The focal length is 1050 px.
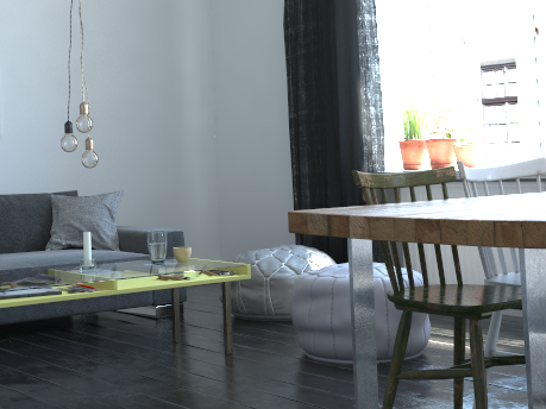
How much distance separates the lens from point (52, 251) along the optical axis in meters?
5.92

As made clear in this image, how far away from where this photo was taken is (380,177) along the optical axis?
134 inches

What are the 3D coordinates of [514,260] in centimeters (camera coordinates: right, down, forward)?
(84, 19, 381)

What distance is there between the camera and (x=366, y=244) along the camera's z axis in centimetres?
308

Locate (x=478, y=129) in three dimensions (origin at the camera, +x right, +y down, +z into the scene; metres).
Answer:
(1.20, -0.45, 6.27)

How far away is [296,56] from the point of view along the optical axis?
6.50 m

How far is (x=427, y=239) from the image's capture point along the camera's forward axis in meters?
2.68

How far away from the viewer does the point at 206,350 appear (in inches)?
193

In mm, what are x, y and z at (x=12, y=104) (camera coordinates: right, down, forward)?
(-1653, -633, 6514)

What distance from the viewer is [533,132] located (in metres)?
5.96

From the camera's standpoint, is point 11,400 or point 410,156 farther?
point 410,156

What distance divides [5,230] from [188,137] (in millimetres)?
1759

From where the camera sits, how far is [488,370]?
3646 mm

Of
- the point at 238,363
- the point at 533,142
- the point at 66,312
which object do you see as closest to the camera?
the point at 238,363

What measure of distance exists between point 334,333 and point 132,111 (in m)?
3.05

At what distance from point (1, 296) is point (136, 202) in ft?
9.94

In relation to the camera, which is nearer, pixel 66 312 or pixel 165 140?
pixel 66 312

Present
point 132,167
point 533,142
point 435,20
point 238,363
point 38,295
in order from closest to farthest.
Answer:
point 38,295
point 238,363
point 533,142
point 435,20
point 132,167

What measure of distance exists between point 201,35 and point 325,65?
1.43 metres

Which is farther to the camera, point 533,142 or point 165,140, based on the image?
point 165,140

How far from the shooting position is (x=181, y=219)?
7334 millimetres

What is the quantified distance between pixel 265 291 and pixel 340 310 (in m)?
1.17

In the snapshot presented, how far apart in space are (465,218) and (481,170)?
1214 millimetres
